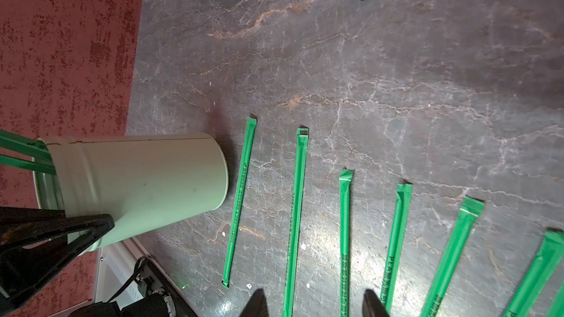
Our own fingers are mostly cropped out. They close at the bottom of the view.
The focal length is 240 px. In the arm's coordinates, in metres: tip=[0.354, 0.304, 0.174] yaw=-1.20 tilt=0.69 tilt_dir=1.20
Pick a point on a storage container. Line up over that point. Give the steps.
Storage container: at (144, 185)
Spot straight below the gripper: (404, 223)
Offset right in the picture ≈ -0.228 m
Offset up in the picture ≈ 0.030 m
Picture right, in the arm's axes = (cos(yaw), sin(yaw)) = (cos(-1.20), sin(-1.20)) = (0.362, -0.932)
Picture up, in the arm's axes = (-sin(yaw), cos(yaw)) = (0.932, 0.362)
Move = offset right × picture right + offset up × picture up = -0.228 × (0.362, -0.932) + 0.030 × (0.932, 0.362) = (-0.055, 0.223) m
New position = tip + move = (0.354, 0.304) + (-0.055, 0.223) = (0.299, 0.527) m
Length of the move = √((-0.055)² + 0.223²) = 0.230 m
Lined up to begin with (within 0.02 m)? 0.230 ≥ 0.02, so no
